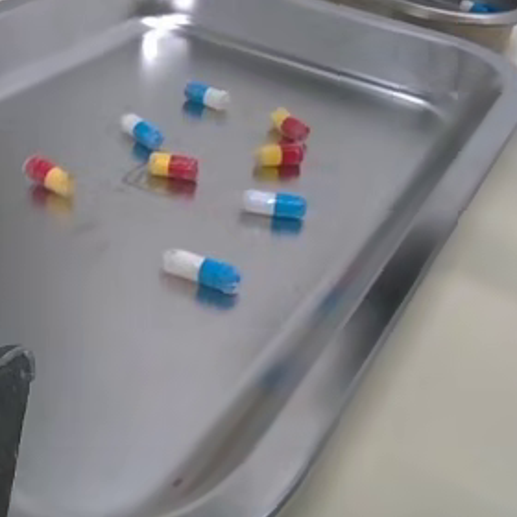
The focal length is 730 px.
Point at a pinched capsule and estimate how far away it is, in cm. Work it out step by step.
Location: (218, 276)
Endpoints: (162, 257), (239, 283)
Size in pixels = √((239 - 162)² + (283 - 257)²) = 81 px
Actual size ≈ 2.4 cm
Depth = focal length · actual size / size in pixels = 730 · 2.4 / 81 = 21.6 cm
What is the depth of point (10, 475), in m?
0.093
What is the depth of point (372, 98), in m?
0.326
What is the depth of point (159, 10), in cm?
36.9
